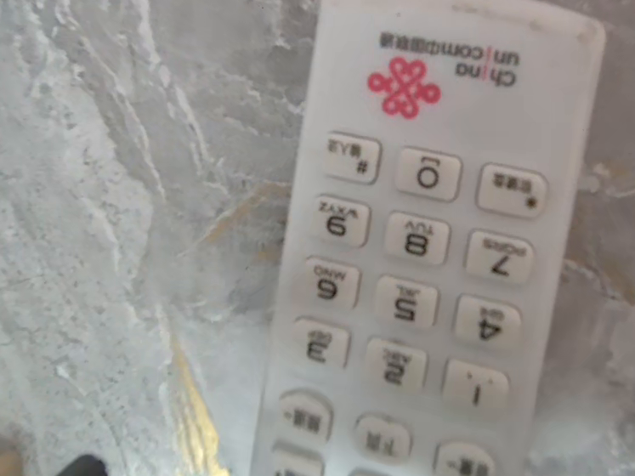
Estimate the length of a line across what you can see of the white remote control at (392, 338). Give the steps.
Real span ≈ 5.0 cm
Endpoints: (272, 320), (542, 362)
Span in pixels = √((542 - 272)² + (362 - 320)²) = 273 px
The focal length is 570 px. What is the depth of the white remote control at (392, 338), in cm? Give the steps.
Distance from the camera = focal length · real span / span in pixels = 570 · 5.0 / 273 = 10.4 cm
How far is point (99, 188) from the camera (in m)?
0.135
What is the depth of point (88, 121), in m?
0.136
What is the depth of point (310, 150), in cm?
10.6
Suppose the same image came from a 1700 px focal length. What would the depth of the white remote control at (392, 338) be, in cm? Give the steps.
Distance from the camera = focal length · real span / span in pixels = 1700 · 5.0 / 273 = 31.1 cm
